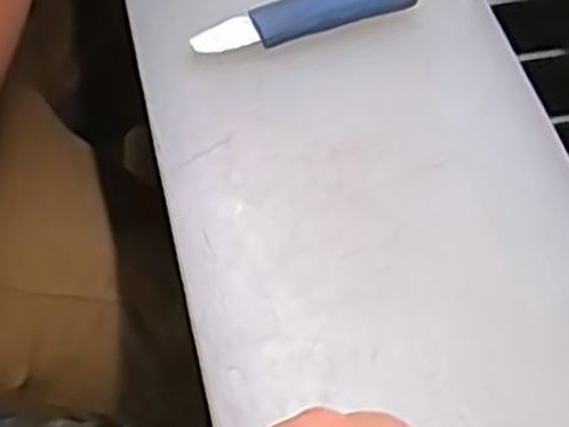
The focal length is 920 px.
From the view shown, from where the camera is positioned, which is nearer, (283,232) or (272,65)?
(283,232)

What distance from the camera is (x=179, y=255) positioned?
20.32 inches

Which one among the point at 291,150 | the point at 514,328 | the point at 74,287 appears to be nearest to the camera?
the point at 514,328

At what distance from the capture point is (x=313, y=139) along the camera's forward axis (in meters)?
0.560

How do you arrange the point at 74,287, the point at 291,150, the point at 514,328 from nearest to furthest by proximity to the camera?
the point at 514,328 → the point at 291,150 → the point at 74,287

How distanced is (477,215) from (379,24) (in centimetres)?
16.2

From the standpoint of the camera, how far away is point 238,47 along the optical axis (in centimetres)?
59.5

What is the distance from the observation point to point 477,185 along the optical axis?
1.788 ft

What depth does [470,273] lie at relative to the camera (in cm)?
50.8

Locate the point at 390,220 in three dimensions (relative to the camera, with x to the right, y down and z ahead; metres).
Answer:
(0.061, 0.004, 0.524)

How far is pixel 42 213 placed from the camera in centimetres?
68.5

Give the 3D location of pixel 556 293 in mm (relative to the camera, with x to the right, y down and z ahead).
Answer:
(151, 44, 512)

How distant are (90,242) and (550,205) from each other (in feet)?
1.081

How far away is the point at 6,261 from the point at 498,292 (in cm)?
35.9

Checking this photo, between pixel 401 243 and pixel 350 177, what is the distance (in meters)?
0.054

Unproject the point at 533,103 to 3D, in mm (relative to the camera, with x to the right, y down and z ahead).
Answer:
(166, -73, 612)

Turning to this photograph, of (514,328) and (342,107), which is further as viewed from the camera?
(342,107)

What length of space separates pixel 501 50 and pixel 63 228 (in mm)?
339

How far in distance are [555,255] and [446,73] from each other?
0.145 m

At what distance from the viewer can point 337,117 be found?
1.860 feet

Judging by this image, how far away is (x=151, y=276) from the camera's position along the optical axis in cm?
67.4

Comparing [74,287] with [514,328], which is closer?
[514,328]

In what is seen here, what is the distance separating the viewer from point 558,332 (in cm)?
50.1
